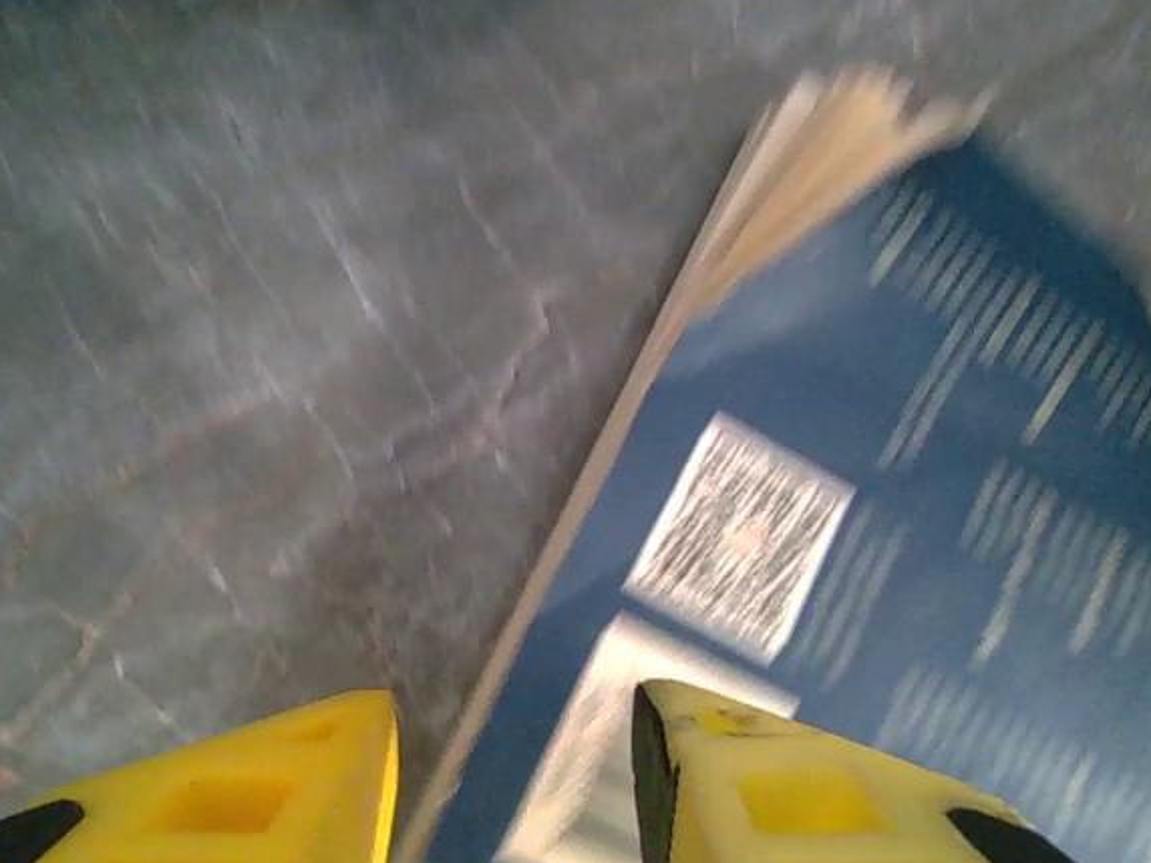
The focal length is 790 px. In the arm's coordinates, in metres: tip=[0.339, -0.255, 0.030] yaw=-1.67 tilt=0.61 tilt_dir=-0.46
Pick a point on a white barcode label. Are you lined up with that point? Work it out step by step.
White barcode label: at (737, 546)
Where the gripper would land if it went straight down: (481, 693)
Gap right in the image: about 0.040 m
Gap up in the image: about 0.020 m
Image right, in the arm's axes = (cos(yaw), sin(yaw)) = (cos(-1.67), sin(-1.67)) = (-0.099, -0.995)
Image up, in the arm's axes = (-sin(yaw), cos(yaw)) = (0.995, -0.099)
Move = gap right * image right + gap up * image up = 0.040 * (-0.099, -0.995) + 0.020 * (0.995, -0.099) = (0.016, -0.042) m
Target = tip + move = (0.339, -0.255) + (0.016, -0.042) = (0.355, -0.297) m
Distance to move = sqrt(0.016^2 + (-0.042)^2) = 0.045 m
Lined up (within 0.02 m)? 0.045 >= 0.02, so no
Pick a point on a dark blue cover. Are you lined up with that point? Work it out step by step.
Dark blue cover: at (946, 349)
Where the gripper would land if it went straight down: (481, 693)
Gap right in the image: about 0.080 m
Gap up in the image: about 0.051 m
Image right, in the arm's axes = (cos(yaw), sin(yaw)) = (cos(-1.67), sin(-1.67)) = (-0.099, -0.995)
Image up, in the arm's axes = (-sin(yaw), cos(yaw)) = (0.995, -0.099)
Move = gap right * image right + gap up * image up = 0.080 * (-0.099, -0.995) + 0.051 * (0.995, -0.099) = (0.043, -0.085) m
Target = tip + move = (0.339, -0.255) + (0.043, -0.085) = (0.382, -0.340) m
Distance to move = sqrt(0.043^2 + (-0.085)^2) = 0.095 m
Lined up (within 0.02 m)? 0.095 >= 0.02, so no
